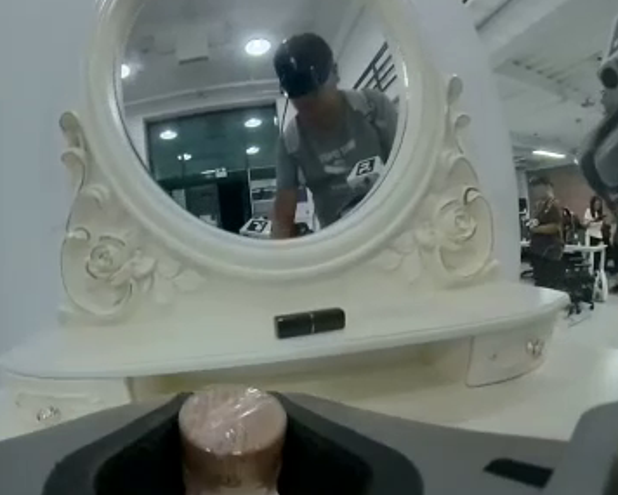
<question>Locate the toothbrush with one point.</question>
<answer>This image doesn't seem to have a toothbrush in it.</answer>
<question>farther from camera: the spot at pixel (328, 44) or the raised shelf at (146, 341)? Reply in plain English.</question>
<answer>The spot at pixel (328, 44) is further.</answer>
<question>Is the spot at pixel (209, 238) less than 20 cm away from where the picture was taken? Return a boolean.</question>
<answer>False</answer>
